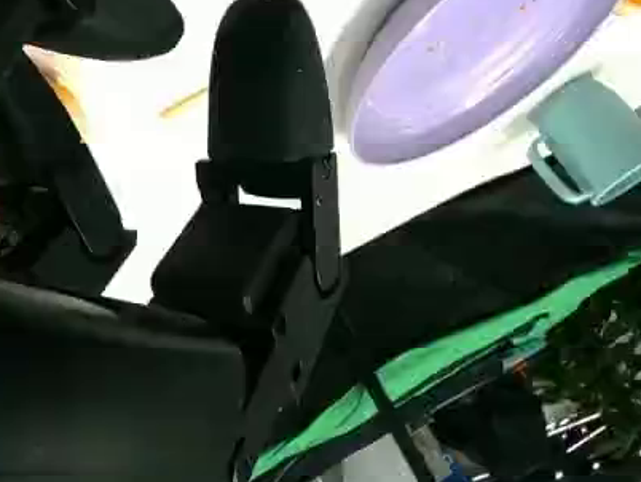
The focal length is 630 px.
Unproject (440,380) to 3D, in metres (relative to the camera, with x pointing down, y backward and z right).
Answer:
(0.287, -1.344, 0.245)

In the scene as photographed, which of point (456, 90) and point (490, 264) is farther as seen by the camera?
point (490, 264)

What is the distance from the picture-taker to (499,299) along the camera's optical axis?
1.027 m

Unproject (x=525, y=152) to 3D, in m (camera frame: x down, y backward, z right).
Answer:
(-0.094, -0.676, 0.214)

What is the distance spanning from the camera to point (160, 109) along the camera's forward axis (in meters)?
0.281

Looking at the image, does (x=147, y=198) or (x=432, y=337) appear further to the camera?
(x=432, y=337)

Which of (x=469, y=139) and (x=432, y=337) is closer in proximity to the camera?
(x=469, y=139)

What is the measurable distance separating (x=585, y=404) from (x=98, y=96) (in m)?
4.390

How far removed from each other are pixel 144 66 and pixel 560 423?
463.6 centimetres

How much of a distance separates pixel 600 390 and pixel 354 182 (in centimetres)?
397.0

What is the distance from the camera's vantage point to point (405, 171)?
53.2 cm

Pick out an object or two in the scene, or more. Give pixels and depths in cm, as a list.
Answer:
- plate (499, 19): 38.6 cm

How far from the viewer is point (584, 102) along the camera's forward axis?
55.5 centimetres

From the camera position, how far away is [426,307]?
1.001 meters

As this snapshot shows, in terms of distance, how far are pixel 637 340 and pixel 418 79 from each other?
3945 millimetres

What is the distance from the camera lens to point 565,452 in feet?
15.517

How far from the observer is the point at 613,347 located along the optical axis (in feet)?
12.756

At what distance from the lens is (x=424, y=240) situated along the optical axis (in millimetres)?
1043
